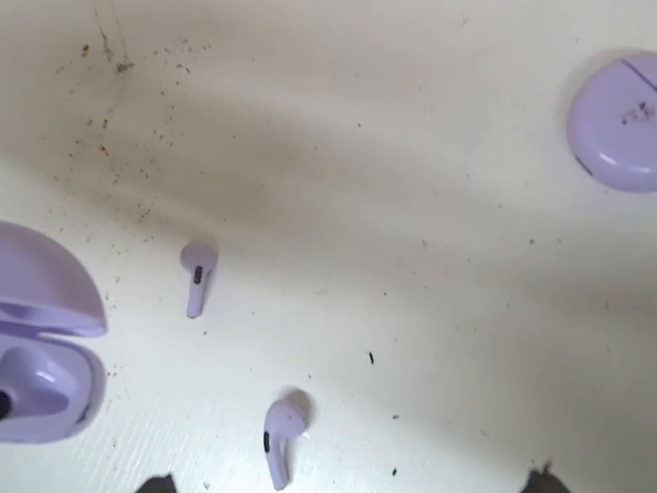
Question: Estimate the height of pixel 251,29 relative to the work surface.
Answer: Its height is 0.000 metres.

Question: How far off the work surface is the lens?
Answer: It's 0.210 metres up.

